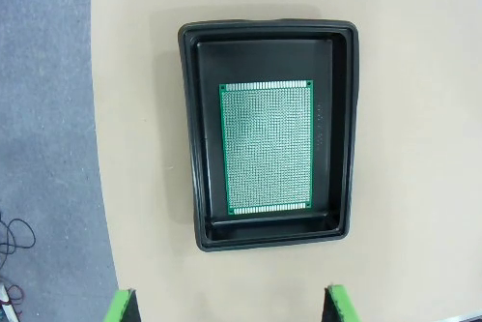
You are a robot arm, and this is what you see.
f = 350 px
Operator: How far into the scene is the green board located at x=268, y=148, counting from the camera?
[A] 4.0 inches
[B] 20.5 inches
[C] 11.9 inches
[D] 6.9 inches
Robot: C
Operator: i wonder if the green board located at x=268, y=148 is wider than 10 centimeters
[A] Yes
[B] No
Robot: B
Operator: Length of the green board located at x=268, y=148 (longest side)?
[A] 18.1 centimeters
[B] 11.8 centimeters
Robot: B
